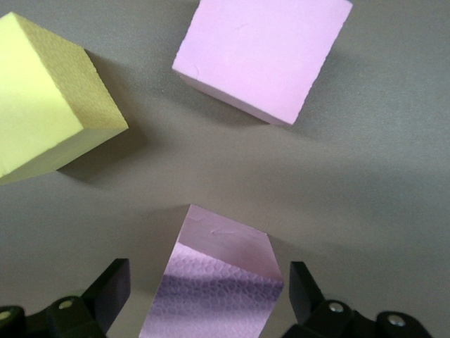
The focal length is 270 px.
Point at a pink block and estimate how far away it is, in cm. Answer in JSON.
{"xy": [219, 290], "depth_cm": 13.5}
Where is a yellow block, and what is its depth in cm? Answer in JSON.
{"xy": [60, 112], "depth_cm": 12.8}
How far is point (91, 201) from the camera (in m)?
0.197
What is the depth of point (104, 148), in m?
0.191
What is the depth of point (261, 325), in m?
0.138
